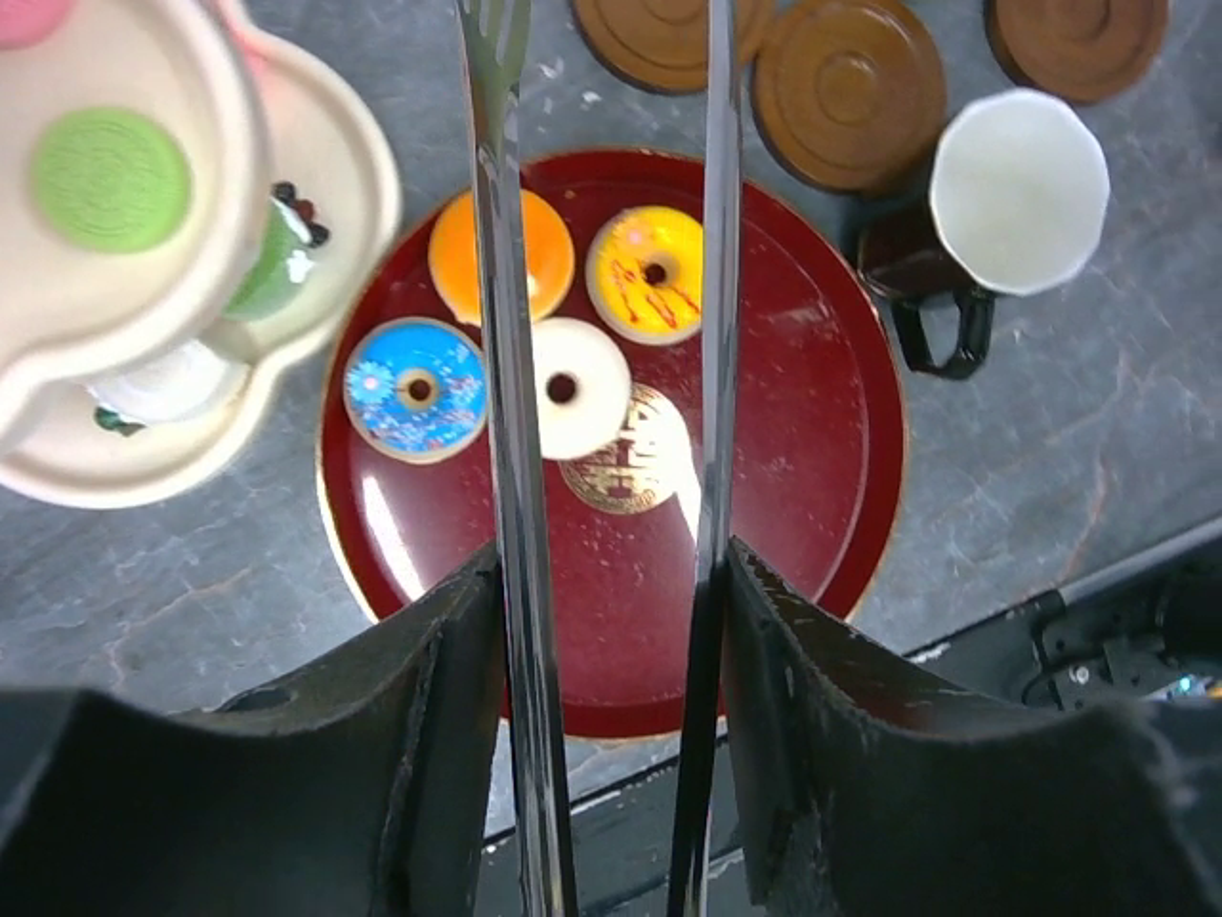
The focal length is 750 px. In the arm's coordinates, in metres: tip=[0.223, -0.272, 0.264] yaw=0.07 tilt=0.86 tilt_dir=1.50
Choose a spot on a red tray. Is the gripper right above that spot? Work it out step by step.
Red tray: at (821, 411)
Spot straight below the gripper: (542, 490)
Gap right in the picture ≈ 0.154 m
Gap up in the picture ≈ 0.042 m
Picture right, in the arm's axes = (cos(yaw), sin(yaw)) = (cos(0.07), sin(0.07)) = (0.998, 0.070)
Picture up, in the arm's axes = (-sin(yaw), cos(yaw)) = (-0.070, 0.998)
Move = gap right · picture right + gap up · picture up = 0.154 · (0.998, 0.070) + 0.042 · (-0.070, 0.998) = (0.151, 0.053) m
New position = tip + move = (0.223, -0.272) + (0.151, 0.053) = (0.374, -0.219) m
Distance to move = √(0.151² + 0.053²) = 0.160 m
Lined up (within 0.02 m)? 0.160 ≥ 0.02, so no
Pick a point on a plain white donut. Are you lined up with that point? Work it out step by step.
Plain white donut: at (569, 348)
Spot straight below the gripper: (542, 490)
Gap right in the picture ≈ 0.012 m
Gap up in the picture ≈ 0.070 m
Picture right, in the arm's axes = (cos(yaw), sin(yaw)) = (cos(0.07), sin(0.07)) = (0.998, 0.070)
Picture up, in the arm's axes = (-sin(yaw), cos(yaw)) = (-0.070, 0.998)
Move = gap right · picture right + gap up · picture up = 0.012 · (0.998, 0.070) + 0.070 · (-0.070, 0.998) = (0.007, 0.071) m
New position = tip + move = (0.223, -0.272) + (0.007, 0.071) = (0.230, -0.201) m
Distance to move = √(0.007² + 0.071²) = 0.071 m
Lined up (within 0.02 m)? 0.071 ≥ 0.02, so no
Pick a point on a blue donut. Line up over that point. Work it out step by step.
Blue donut: at (413, 348)
Spot straight below the gripper: (542, 490)
Gap right in the picture ≈ -0.062 m
Gap up in the picture ≈ 0.070 m
Picture right, in the arm's axes = (cos(yaw), sin(yaw)) = (cos(0.07), sin(0.07)) = (0.998, 0.070)
Picture up, in the arm's axes = (-sin(yaw), cos(yaw)) = (-0.070, 0.998)
Move = gap right · picture right + gap up · picture up = -0.062 · (0.998, 0.070) + 0.070 · (-0.070, 0.998) = (-0.067, 0.066) m
New position = tip + move = (0.223, -0.272) + (-0.067, 0.066) = (0.156, -0.206) m
Distance to move = √((-0.067)² + 0.066²) = 0.094 m
Lined up to begin with (within 0.02 m)? 0.094 ≥ 0.02, so no
